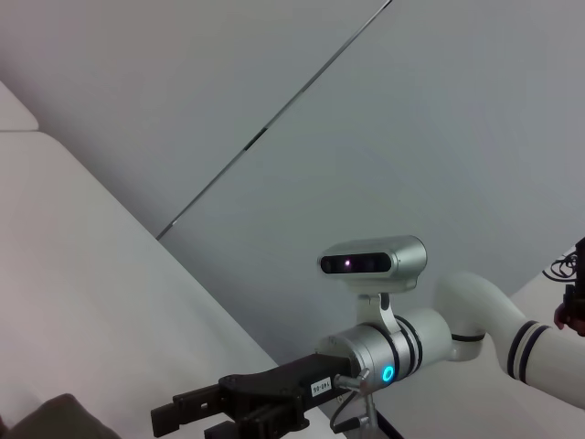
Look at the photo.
1. Which one is closer up, the surface at <79, 288> or the surface at <498, 65>?
surface at <79, 288>
2. how far is it the surface at <166, 357> to the surface at <430, 133>
Report lengths in centimeters. No need to be exact. Leave out the unit.
42
3. Identify whichever of the surface at <509, 310> and the surface at <430, 133> lies farther from the camera.
surface at <430, 133>
4. Roughly how far is the surface at <24, 190> from the surface at <509, 310> in the actual scene? Report lengths in centimeters. No need to be exact. Leave out the unit.
51
